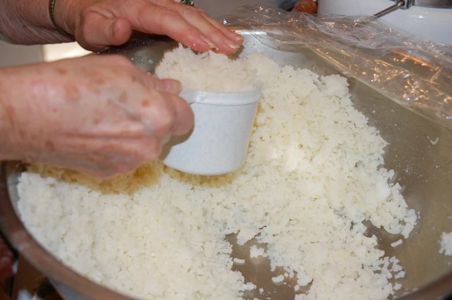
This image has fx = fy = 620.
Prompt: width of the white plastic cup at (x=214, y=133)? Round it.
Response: 3in

